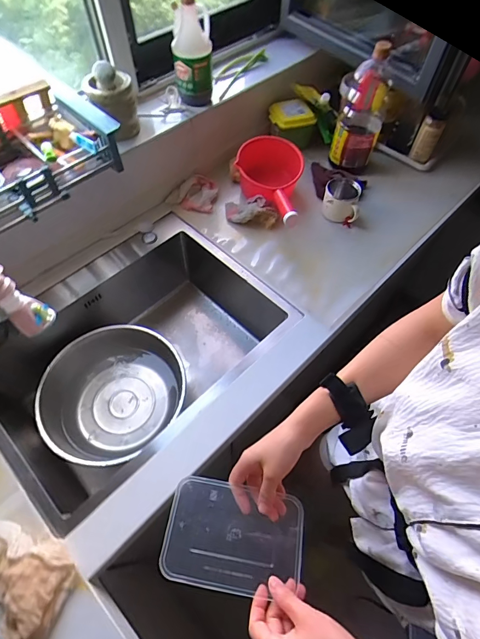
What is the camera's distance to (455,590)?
1.009 feet

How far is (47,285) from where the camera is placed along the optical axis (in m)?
0.985

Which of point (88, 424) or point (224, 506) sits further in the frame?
point (88, 424)

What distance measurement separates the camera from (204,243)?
0.930 m

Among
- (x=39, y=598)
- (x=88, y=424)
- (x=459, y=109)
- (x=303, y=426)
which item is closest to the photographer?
(x=303, y=426)

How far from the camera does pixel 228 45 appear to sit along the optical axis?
3.838 ft

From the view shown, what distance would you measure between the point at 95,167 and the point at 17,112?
0.589 feet

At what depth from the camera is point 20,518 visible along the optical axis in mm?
593

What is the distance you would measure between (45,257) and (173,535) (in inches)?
30.18

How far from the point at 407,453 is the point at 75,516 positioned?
0.540m

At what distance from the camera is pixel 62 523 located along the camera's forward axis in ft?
1.950

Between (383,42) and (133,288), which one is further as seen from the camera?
(133,288)

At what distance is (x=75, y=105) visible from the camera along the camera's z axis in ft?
2.477

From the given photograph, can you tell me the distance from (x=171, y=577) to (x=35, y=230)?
0.806m

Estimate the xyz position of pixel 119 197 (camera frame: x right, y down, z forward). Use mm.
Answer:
(-298, -304, 912)

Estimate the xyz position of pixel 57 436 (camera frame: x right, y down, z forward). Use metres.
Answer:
(-0.379, 0.245, 0.766)

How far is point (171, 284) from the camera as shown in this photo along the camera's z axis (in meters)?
1.103

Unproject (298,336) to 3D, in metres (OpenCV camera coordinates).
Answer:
(0.126, 0.036, 0.784)

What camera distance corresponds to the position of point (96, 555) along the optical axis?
57.5cm

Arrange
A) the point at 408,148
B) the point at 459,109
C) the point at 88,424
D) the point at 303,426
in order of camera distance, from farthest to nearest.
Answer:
1. the point at 408,148
2. the point at 459,109
3. the point at 88,424
4. the point at 303,426

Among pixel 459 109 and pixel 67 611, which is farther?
pixel 459 109

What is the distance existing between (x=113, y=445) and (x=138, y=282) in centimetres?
47.8

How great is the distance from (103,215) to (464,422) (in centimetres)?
89.2
